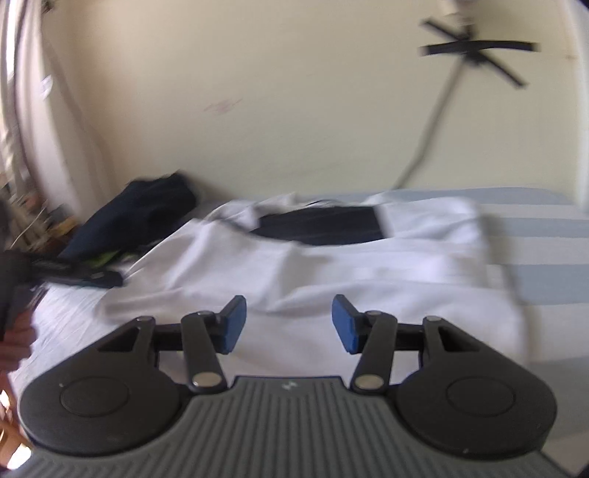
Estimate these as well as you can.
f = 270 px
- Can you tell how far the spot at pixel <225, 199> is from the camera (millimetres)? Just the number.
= 632
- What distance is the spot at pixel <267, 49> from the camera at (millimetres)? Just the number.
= 416
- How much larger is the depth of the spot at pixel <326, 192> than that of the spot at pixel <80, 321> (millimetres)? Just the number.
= 185
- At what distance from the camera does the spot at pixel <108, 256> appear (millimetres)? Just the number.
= 404
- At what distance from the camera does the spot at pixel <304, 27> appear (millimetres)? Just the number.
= 372
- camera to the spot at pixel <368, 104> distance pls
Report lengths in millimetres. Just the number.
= 410
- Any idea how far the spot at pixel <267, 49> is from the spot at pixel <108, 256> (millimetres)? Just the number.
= 466
